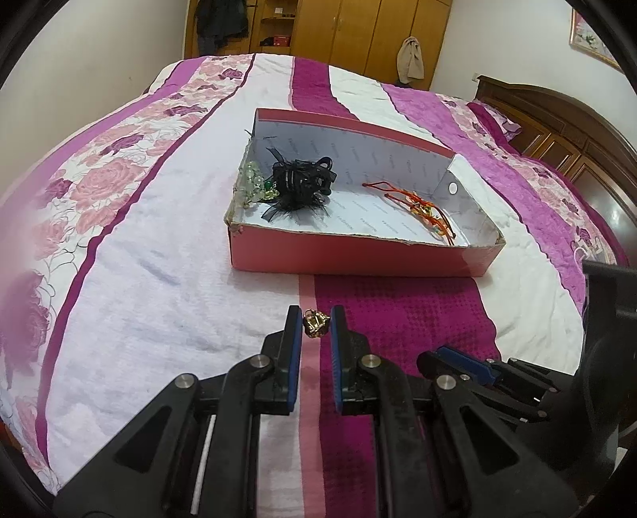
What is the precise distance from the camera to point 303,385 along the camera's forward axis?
13.2cm

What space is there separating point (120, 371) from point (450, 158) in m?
0.410

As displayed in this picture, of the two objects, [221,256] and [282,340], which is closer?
[282,340]

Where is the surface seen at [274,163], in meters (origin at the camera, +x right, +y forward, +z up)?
(-0.045, 0.256, 0.101)

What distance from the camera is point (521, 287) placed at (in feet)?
0.736

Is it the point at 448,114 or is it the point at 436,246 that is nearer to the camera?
the point at 436,246

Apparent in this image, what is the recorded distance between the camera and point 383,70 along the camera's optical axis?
1.945m

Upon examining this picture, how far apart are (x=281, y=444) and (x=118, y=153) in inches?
17.04

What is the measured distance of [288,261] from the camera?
176mm

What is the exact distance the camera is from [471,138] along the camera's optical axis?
0.901m

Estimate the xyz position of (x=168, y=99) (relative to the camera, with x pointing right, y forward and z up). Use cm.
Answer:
(-44.5, 53.7, 47.2)

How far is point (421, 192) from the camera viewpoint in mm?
329

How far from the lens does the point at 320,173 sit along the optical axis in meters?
0.237

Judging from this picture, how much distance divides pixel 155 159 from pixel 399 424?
1.230ft

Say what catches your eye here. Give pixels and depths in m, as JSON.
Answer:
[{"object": "pink cardboard box", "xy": [358, 259], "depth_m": 0.179}, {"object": "bedspread", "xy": [159, 279], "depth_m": 0.159}, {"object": "small gold ornament", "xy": [316, 324], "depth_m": 0.119}, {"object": "black ribbon-and-feather hairpiece", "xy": [299, 183], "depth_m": 0.235}]

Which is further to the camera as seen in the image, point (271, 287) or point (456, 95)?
point (456, 95)

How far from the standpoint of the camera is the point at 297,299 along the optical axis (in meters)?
0.173

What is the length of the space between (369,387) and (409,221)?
0.776 feet
